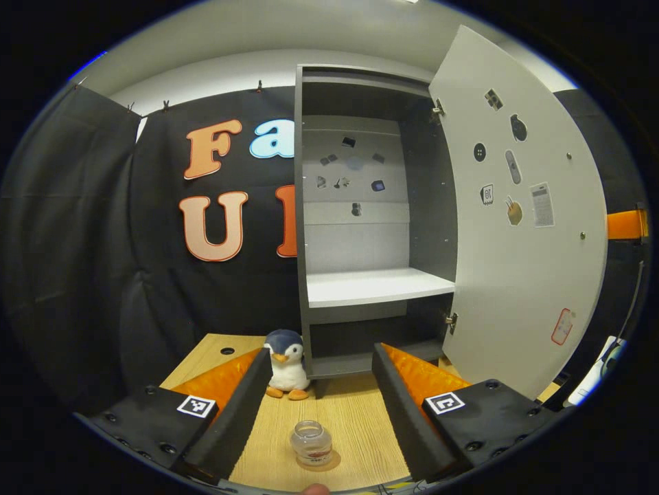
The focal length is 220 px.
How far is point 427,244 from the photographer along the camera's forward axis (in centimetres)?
61.9

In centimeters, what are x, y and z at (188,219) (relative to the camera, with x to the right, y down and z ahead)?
(-61.9, -14.2, 83.0)

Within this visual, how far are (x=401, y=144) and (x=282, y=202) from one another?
0.541m

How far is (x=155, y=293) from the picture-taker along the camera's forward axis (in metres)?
0.785

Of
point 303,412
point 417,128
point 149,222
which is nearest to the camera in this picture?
point 303,412

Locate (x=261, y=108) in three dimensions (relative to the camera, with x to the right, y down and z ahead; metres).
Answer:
(-0.326, -0.783, 0.855)

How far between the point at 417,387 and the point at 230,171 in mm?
1010

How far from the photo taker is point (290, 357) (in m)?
0.469

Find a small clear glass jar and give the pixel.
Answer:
(311, 443)

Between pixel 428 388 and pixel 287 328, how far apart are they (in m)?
0.951

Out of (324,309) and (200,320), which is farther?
(200,320)

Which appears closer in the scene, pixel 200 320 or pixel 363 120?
pixel 363 120

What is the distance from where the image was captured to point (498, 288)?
12.42 inches

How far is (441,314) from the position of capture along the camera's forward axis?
0.508m

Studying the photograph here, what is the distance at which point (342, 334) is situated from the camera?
0.630 metres

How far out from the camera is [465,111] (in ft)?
1.103

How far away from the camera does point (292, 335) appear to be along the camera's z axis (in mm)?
496

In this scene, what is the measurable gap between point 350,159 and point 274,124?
0.477 m
